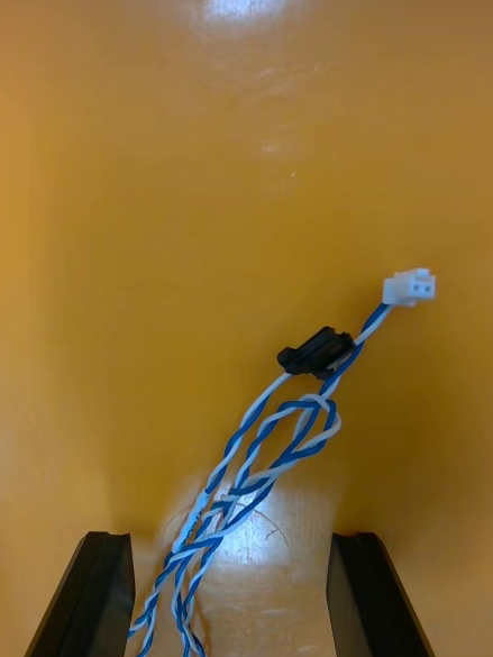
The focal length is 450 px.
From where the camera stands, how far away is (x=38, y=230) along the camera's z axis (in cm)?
8.9

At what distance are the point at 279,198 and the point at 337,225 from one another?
1.2 cm

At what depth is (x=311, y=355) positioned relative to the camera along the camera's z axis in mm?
80

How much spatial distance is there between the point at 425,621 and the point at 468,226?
3.60 inches

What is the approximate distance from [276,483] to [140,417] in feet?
0.111

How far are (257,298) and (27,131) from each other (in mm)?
55

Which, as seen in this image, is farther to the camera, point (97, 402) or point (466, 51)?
point (97, 402)

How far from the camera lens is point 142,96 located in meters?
0.079

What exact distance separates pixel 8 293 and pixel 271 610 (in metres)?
0.099

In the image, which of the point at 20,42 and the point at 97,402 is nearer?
the point at 20,42

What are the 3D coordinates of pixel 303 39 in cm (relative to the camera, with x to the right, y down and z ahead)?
(0.9, -4.8, 7.3)

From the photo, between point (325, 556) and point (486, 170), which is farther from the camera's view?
point (325, 556)

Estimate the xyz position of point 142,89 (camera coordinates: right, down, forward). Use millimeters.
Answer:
(-19, -43, 79)

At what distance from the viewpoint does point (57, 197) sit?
0.283 feet

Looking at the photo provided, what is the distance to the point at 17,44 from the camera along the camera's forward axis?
7.9cm

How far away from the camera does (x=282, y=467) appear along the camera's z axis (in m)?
0.093

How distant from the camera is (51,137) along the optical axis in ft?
0.273

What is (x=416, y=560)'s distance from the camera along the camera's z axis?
0.329ft

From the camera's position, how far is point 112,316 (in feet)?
0.302

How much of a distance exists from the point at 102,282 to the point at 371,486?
7.2 centimetres

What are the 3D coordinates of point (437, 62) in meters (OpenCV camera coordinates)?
(0.031, -0.043, 0.072)
